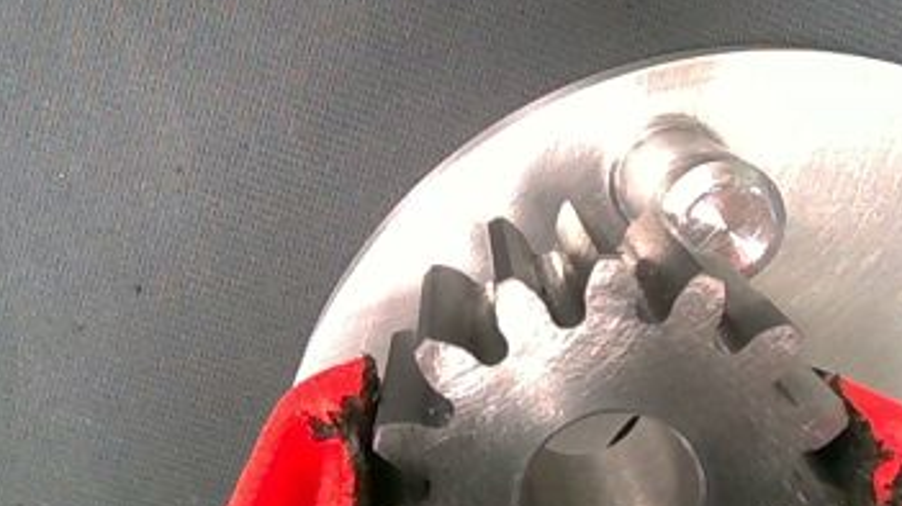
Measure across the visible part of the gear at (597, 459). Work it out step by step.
Real span ≈ 3.6 cm
Edges: (381, 453), (810, 465)
Span in the image = √((810 − 381)² + (465 − 453)²) = 429 px
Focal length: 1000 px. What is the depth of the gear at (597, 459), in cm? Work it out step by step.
Depth = focal length × real span / span in the image = 1000 × 3.6 / 429 = 8.4 cm
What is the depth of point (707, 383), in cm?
8.2
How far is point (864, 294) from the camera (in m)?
0.135
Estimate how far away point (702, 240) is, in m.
0.104
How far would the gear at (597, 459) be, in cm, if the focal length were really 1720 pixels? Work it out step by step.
Depth = focal length × real span / span in the image = 1720 × 3.6 / 429 = 14.4 cm
